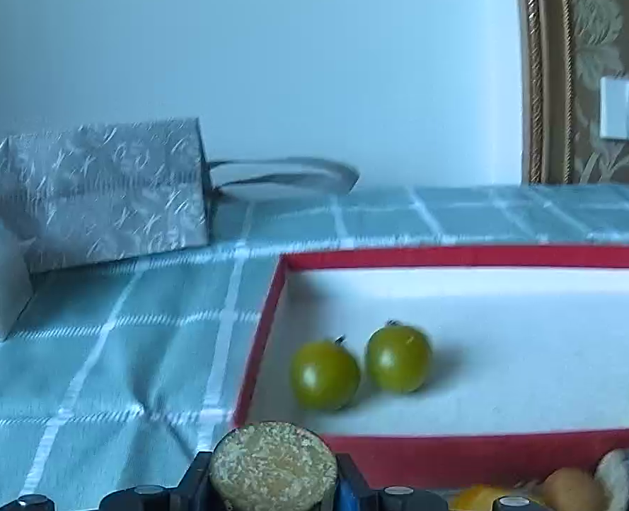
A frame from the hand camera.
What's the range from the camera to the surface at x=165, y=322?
around 34.8 cm
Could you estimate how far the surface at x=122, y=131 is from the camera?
around 42.9 cm
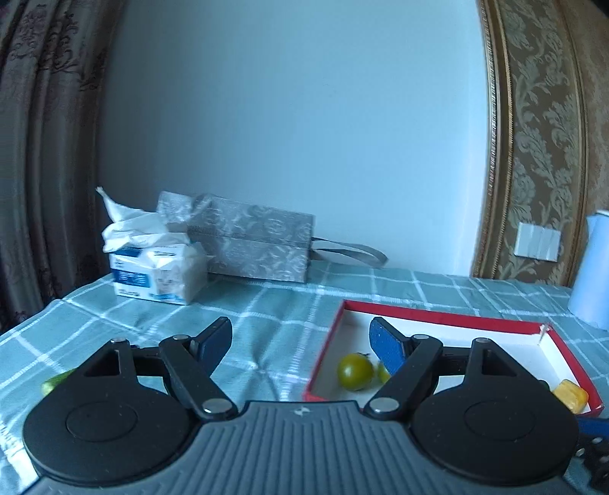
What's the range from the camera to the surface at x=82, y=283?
around 75.4 cm
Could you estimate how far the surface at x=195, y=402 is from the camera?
around 6.0 cm
